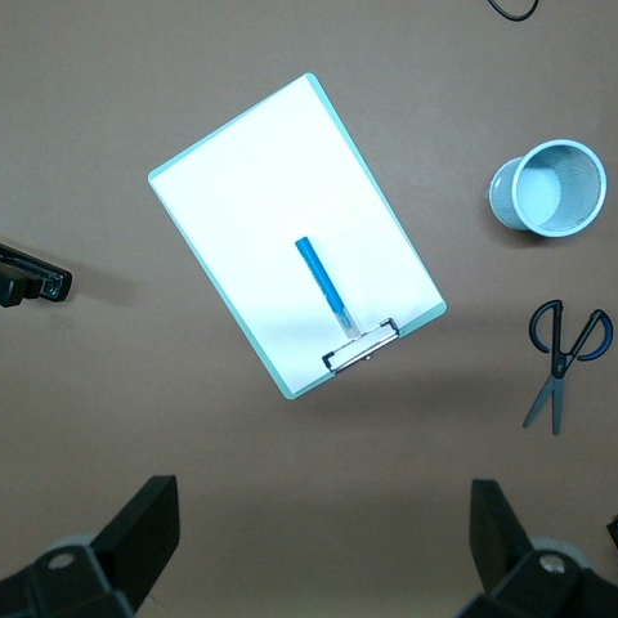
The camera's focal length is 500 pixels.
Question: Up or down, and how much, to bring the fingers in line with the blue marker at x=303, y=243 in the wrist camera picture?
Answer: Up: 8.9 centimetres

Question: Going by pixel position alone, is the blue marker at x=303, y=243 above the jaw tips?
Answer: Yes

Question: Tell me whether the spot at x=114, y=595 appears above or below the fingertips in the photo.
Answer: Below

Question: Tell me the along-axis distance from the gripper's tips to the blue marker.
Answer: 41.2 centimetres

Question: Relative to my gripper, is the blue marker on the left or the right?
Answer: Left

